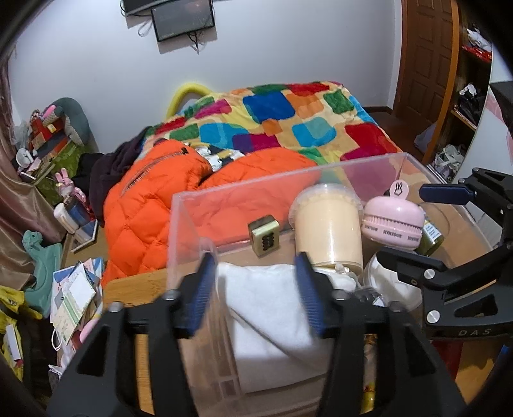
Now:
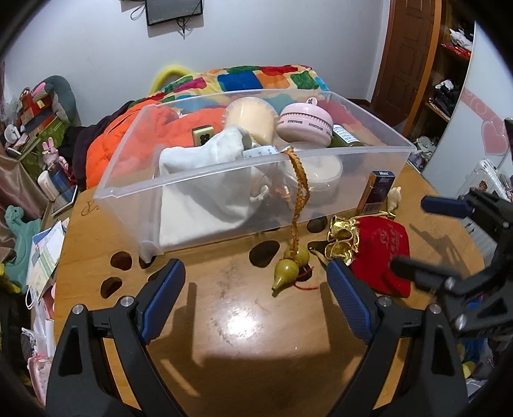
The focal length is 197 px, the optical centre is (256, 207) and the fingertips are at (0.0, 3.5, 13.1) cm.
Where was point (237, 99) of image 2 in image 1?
[309, 182]
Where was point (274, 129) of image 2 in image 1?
[361, 233]
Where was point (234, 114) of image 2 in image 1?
[314, 221]
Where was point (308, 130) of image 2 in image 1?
[407, 245]
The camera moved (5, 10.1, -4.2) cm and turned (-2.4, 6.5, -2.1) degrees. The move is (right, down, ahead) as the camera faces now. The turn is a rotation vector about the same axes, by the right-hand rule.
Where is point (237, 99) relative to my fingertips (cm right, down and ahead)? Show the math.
In image 1: (309, 182)
Lens distortion: too large to triangulate
Depth ~ 20.8 cm
Right of the camera ~ -2.3 cm
Down from the camera ~ -12.7 cm
From the fingertips = (right, down, depth) - fingertips = (-2.3, -12.7, 20.8) - (0.0, 3.5, 13.1) = (-2.3, -16.2, 7.7) cm
Between the fingers? no
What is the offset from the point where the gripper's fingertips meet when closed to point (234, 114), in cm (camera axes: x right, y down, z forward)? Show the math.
In image 1: (314, 221)
Lens distortion: too large to triangulate
Depth ~ 18.6 cm
Right of the camera ~ -2.3 cm
Down from the camera ~ -9.6 cm
From the fingertips = (right, down, depth) - fingertips = (-2.3, -9.6, 18.6) - (0.0, 3.5, 13.1) = (-2.3, -13.1, 5.5) cm
Between the fingers? no
